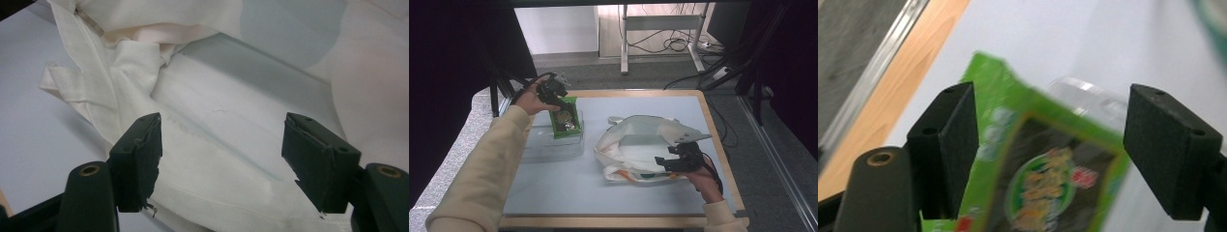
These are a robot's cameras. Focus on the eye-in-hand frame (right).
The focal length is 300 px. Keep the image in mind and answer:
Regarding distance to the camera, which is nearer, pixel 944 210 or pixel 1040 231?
pixel 944 210

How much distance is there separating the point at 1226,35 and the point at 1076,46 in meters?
0.120

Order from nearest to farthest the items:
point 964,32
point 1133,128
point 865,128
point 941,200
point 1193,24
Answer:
1. point 941,200
2. point 1133,128
3. point 1193,24
4. point 964,32
5. point 865,128

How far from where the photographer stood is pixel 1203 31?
0.247 meters

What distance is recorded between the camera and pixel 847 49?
48.21 inches

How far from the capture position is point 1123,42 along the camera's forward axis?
10.36 inches

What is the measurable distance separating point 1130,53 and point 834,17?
1.399 meters

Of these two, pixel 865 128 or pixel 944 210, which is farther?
pixel 865 128

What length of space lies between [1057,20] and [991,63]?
6.19 inches

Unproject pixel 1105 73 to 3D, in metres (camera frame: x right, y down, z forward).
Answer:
(0.073, -0.038, 0.262)

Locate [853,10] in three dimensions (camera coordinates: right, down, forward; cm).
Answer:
(-70.1, -43.8, 126.0)

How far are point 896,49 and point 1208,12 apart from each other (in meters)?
1.127

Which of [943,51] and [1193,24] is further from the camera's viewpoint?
[943,51]

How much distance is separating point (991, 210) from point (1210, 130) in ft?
0.382

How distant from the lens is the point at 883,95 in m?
0.345

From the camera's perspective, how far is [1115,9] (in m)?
0.271

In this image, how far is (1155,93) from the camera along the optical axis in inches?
3.99

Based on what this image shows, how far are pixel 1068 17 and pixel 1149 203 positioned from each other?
7.01 inches

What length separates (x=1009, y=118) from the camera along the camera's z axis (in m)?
0.151

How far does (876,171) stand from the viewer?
0.232 ft

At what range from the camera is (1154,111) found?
0.094m

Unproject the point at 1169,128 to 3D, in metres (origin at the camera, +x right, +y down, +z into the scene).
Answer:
(0.042, 0.004, 0.085)

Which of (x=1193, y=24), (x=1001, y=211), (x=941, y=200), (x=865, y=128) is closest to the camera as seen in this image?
(x=941, y=200)
